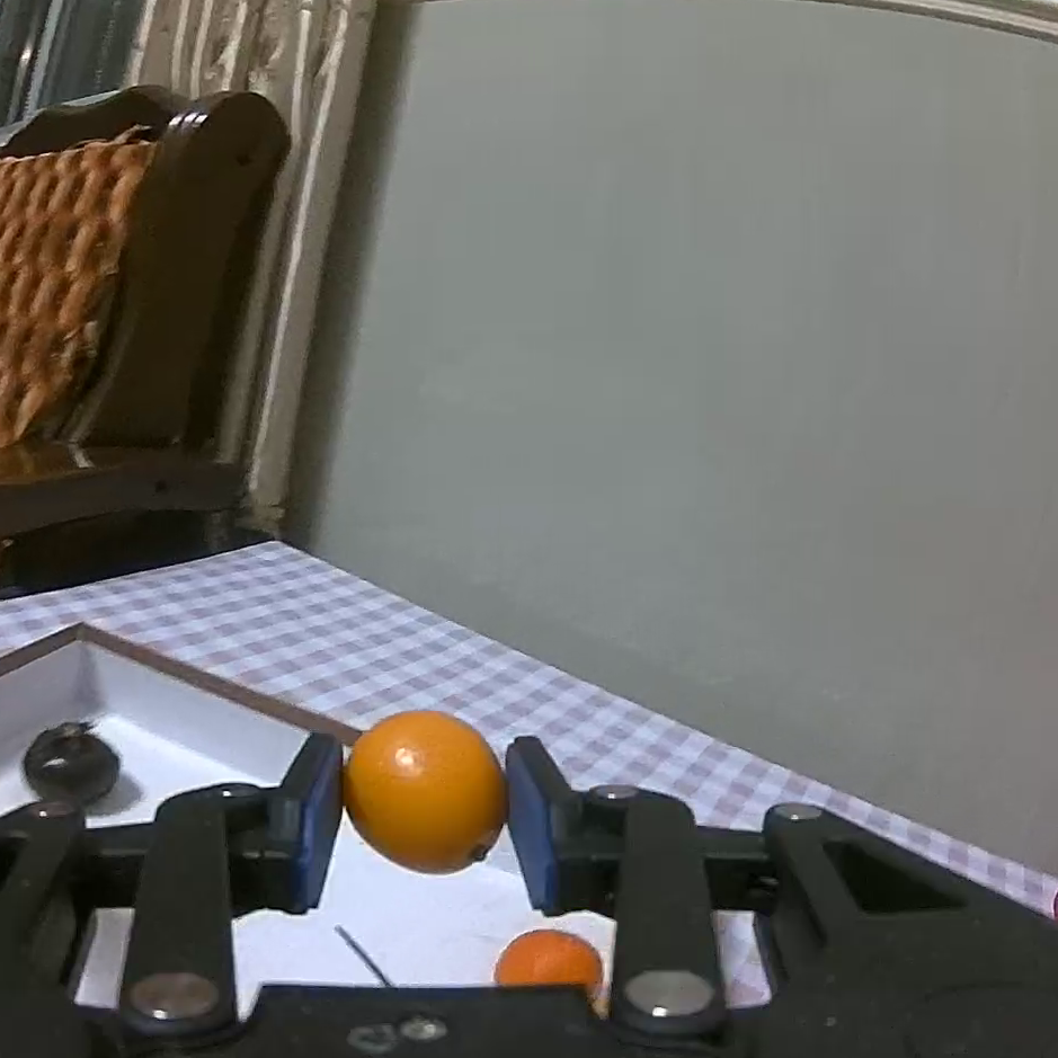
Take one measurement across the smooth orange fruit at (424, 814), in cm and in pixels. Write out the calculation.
Actual size ≈ 2.8 cm
Opposite edges: (424, 711), (424, 871)
Size in pixels = 871 − 711 = 160 px
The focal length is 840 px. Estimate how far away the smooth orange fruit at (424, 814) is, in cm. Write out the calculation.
Distance = focal length × actual size / size in pixels = 840 × 2.8 / 160 = 14.7 cm
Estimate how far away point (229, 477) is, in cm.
74.6
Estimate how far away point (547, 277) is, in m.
0.635
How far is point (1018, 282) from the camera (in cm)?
42.2
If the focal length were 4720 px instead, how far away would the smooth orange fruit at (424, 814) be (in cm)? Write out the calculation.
Distance = focal length × actual size / size in pixels = 4720 × 2.8 / 160 = 82.6 cm
